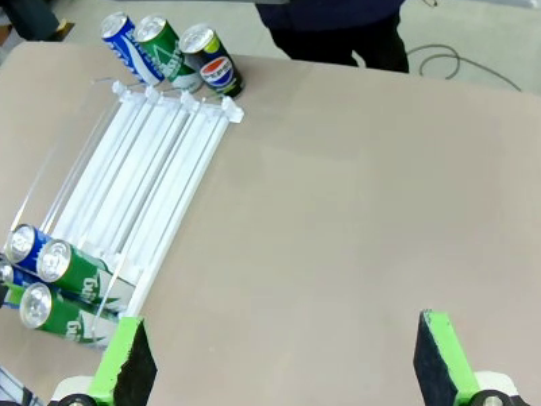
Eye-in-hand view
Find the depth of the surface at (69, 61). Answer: 90.5 centimeters
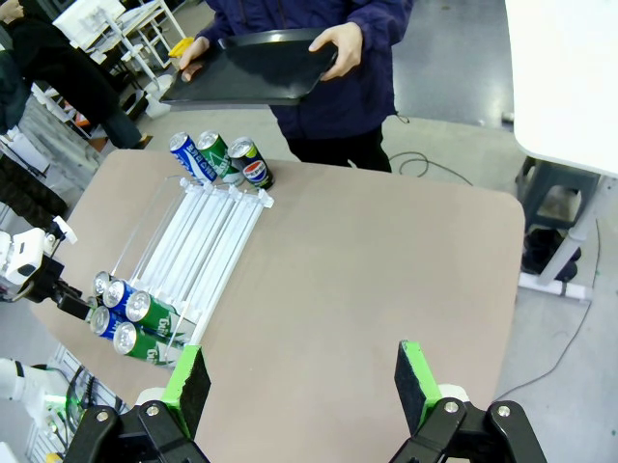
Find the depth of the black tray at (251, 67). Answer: 61.2 centimeters
